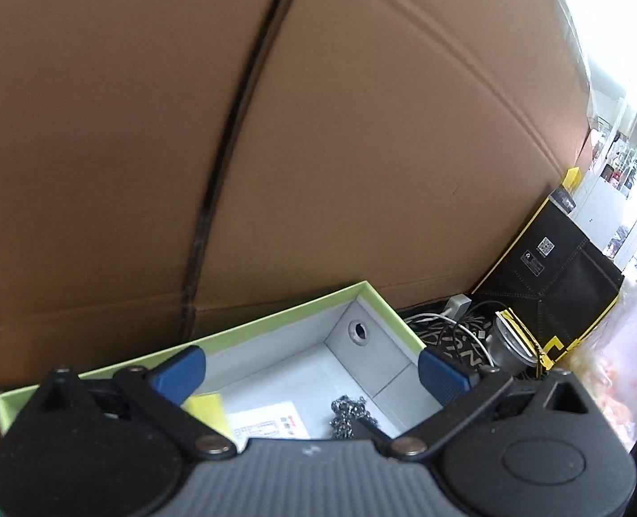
> How far does the camera sit from the white medicine box at column 265, row 423? Round it.
approximately 23 cm
> What's the range from the camera to the spot at column 394, row 5? Round it.
approximately 13 cm
> Give the range difference of the spot at column 422, row 128 relative to the spot at column 189, row 17. Round it.
approximately 11 cm
> Quick check: how far is the spot at column 189, row 17 from the white medicine box at column 265, row 423? Round it.
approximately 26 cm
> How far does the camera sit from the spot at column 463, row 252? Round it.
approximately 40 cm
> In terms of depth, which comes first from the camera: the spot at column 462, row 373 or the spot at column 140, row 303?
the spot at column 462, row 373
> Tell me if the spot at column 354, row 160 is nearer to the camera than 40 cm.
yes
